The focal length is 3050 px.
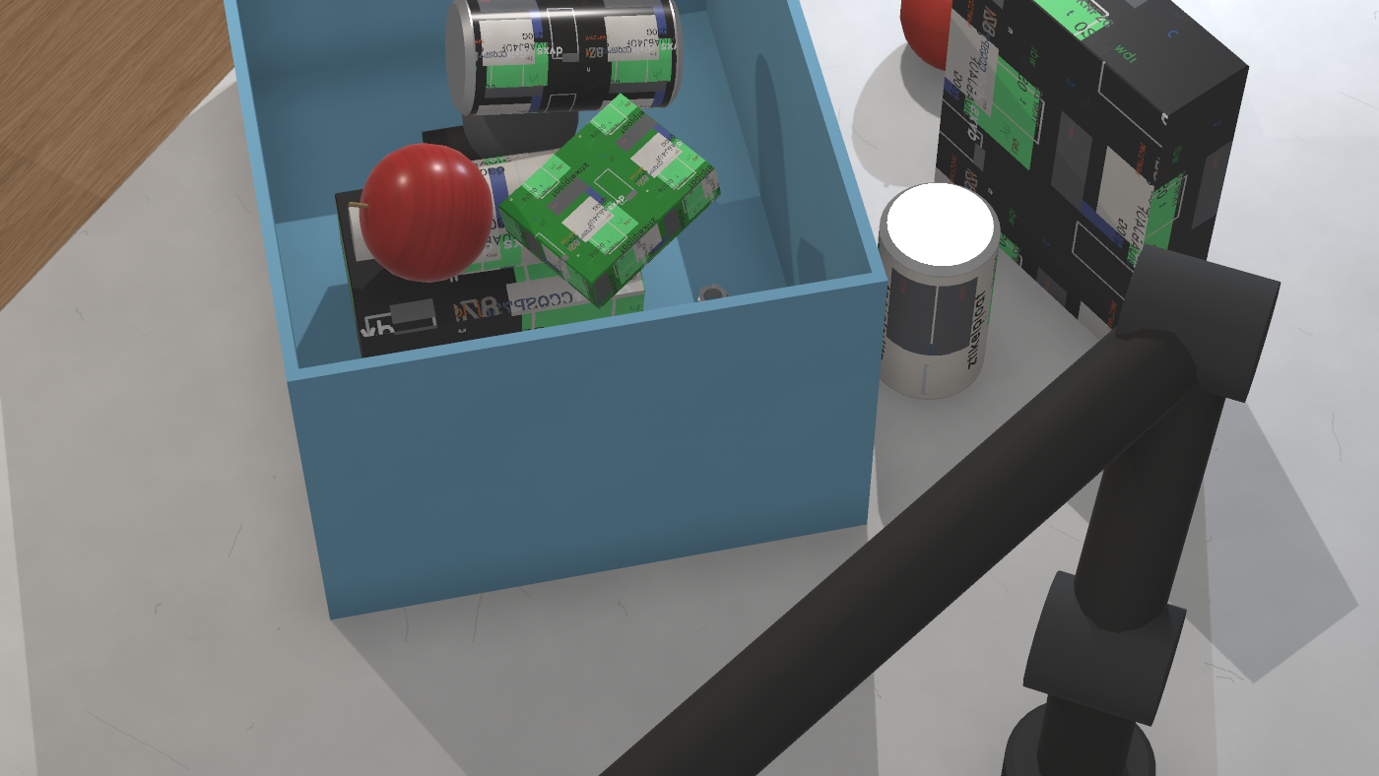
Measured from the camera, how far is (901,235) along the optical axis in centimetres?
165.7

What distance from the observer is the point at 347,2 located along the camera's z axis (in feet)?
6.048

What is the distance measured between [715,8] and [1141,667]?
600 mm

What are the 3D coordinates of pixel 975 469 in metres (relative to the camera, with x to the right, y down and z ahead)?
(0.129, 0.037, 1.372)

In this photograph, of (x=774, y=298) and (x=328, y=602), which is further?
(x=328, y=602)

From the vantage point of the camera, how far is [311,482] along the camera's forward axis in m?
1.550

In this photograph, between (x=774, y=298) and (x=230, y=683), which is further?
(x=230, y=683)

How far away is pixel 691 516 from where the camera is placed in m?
1.650

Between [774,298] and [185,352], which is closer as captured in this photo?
[774,298]

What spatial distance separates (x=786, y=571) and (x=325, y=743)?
268mm

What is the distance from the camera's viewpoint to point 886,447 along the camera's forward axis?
1.724 metres

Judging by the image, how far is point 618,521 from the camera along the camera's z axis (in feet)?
5.376

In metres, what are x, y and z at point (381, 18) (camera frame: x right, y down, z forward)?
(-0.188, -0.225, 1.861)

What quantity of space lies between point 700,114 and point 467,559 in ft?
1.205

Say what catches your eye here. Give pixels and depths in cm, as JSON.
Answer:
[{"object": "box", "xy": [610, 200], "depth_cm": 161.8}]

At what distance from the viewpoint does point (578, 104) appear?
1.682 m

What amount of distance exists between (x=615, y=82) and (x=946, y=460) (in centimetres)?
28.2

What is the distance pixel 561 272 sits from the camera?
5.330 feet
